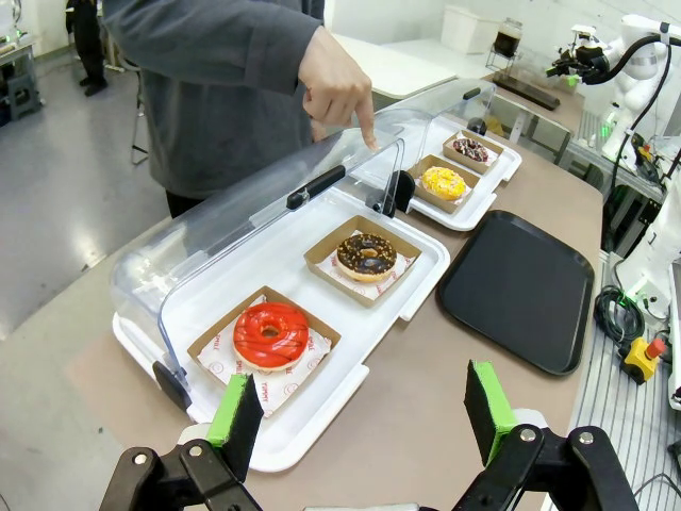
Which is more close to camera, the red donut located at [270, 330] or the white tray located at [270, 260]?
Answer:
The red donut
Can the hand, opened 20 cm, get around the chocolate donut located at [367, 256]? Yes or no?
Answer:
Yes
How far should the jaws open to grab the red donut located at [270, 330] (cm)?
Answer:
About 9.1 cm
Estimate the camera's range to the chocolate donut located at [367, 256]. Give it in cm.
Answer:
About 58.5 cm
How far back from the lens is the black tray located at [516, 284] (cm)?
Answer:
About 62.5 cm
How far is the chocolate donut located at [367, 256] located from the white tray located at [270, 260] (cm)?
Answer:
About 15.0 cm
